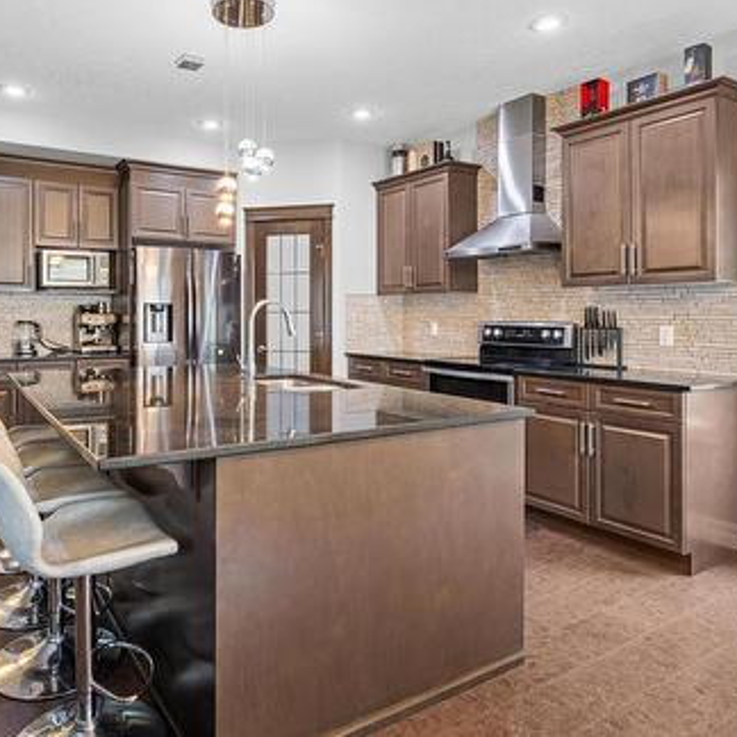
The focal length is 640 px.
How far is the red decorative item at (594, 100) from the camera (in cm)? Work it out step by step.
Edge pixels: (594, 78), (594, 115)
True span: about 22.9 cm
Span in pixels = 115 - 78 = 37 px
Distance from the camera = focal length * true span / span in pixels = 640 * 22.9 / 37 = 396.1 cm
